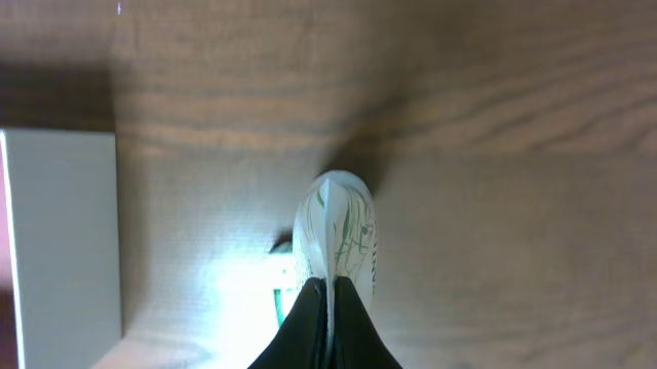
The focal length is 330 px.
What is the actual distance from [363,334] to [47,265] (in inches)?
9.66

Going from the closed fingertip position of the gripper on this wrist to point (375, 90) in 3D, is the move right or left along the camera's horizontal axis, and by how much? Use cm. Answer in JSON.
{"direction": "right", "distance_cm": 3.9}

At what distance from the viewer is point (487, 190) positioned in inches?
10.37

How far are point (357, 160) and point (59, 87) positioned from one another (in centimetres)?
25.5

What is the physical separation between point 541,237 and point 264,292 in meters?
0.233

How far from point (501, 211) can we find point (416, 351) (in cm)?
13.9

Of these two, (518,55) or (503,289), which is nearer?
(518,55)

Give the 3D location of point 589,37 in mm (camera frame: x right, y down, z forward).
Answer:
(195, -108, 244)

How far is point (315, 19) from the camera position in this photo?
255mm

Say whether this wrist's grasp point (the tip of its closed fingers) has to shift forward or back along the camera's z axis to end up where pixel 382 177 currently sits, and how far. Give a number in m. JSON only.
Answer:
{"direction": "forward", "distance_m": 0.173}

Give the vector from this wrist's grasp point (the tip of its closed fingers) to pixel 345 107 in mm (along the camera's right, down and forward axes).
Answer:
(16, -94, 167)

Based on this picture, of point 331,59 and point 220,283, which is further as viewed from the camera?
point 220,283

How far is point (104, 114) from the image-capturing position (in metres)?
0.275

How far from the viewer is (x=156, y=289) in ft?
0.963

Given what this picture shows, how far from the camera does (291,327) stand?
2.72 inches

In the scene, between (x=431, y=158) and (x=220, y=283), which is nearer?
(x=431, y=158)

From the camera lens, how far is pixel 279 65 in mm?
261

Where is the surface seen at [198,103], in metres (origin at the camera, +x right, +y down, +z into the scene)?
(-0.103, -0.065, 0.269)

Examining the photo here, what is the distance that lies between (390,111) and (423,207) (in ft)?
0.267

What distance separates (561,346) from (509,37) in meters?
0.256

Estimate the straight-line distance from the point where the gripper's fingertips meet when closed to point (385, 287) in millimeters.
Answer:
199

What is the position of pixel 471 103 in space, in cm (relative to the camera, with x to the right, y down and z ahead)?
(11.2, -6.2, 25.5)

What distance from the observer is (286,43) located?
0.258m

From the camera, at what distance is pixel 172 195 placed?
0.281 metres

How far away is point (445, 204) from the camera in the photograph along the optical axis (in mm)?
267
